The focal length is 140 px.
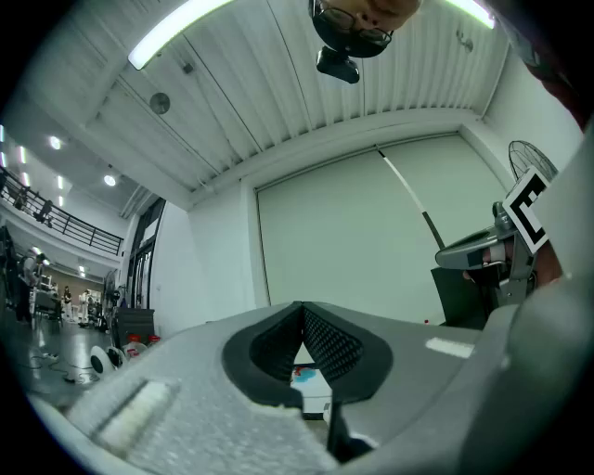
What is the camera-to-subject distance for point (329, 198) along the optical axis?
1.455 m

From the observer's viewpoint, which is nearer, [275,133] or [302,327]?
[302,327]

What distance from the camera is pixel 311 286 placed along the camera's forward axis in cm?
120.5

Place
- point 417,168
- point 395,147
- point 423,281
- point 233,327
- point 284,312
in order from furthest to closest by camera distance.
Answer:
point 395,147
point 417,168
point 423,281
point 284,312
point 233,327

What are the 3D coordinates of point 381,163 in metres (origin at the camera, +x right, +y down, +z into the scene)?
(0.988, -0.851, 1.413)

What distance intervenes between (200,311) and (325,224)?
166.6 centimetres

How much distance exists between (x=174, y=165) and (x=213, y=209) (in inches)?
33.30

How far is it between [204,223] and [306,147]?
5.371ft

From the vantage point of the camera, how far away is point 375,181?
1365mm

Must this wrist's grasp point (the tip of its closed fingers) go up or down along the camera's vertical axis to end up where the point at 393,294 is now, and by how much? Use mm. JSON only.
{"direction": "down", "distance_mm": 440}

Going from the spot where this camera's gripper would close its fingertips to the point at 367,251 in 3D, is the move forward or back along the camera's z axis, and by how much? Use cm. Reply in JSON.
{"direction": "forward", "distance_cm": 105.4}

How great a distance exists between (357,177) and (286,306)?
1661mm

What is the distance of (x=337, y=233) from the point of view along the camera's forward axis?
1.303 meters

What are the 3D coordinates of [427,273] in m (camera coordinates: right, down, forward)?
(1.111, 0.330, 0.934)

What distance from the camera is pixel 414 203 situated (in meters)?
1.159

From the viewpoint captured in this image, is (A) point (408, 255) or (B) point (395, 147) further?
(B) point (395, 147)

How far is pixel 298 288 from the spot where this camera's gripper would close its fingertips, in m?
1.204

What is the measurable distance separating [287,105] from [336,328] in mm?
1840

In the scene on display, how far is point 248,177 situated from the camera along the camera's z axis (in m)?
1.689

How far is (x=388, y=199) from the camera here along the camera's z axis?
125.7 centimetres

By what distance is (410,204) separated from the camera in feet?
3.834

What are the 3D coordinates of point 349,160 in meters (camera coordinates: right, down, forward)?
(0.626, -0.919, 1.554)

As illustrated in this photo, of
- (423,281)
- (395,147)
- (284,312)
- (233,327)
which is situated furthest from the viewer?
(395,147)

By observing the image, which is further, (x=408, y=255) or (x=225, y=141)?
(x=225, y=141)

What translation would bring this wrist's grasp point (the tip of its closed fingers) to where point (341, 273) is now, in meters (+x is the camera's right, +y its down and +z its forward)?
(0.362, 0.280, 1.060)

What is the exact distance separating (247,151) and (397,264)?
2103mm

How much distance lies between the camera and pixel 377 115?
1312 millimetres
